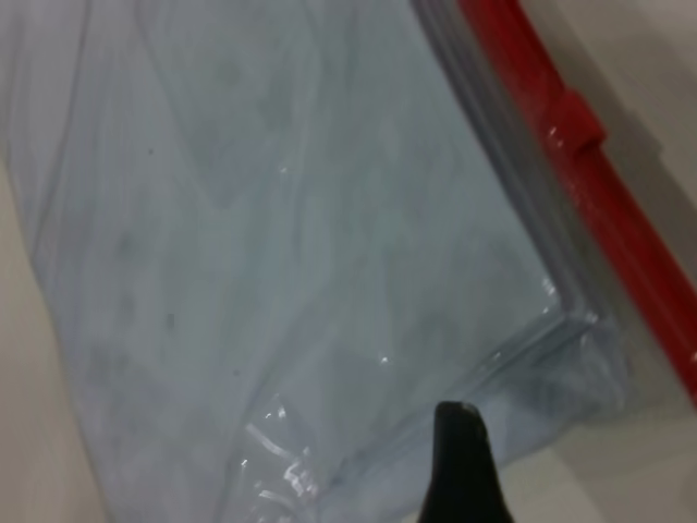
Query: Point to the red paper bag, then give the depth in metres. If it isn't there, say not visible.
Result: not visible
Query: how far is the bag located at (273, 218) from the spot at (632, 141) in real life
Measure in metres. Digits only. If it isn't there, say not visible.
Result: 0.111
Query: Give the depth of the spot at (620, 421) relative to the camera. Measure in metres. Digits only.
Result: 0.155
